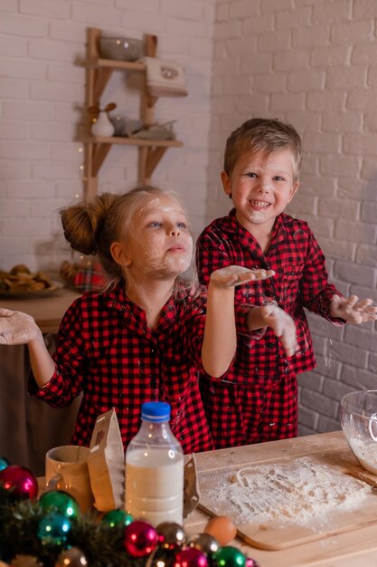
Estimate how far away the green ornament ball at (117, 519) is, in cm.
101.1
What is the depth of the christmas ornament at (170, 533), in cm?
99.7
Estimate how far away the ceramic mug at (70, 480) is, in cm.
119.2
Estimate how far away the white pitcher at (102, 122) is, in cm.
340.6
